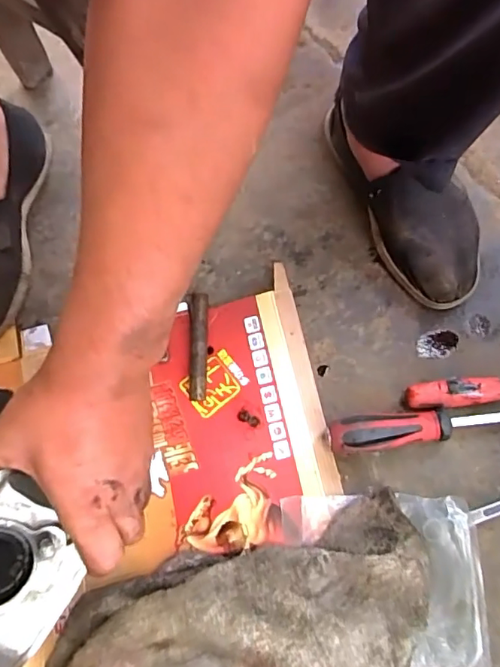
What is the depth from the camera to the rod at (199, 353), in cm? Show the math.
Edges: (198, 292), (198, 401)
Real size across the line of sight ≈ 10.8 cm
Size in pixels = 401 - 292 = 109 px
Focal length ≈ 510 px
Distance = focal length · real size / size in pixels = 510 · 10.8 / 109 = 50.5 cm
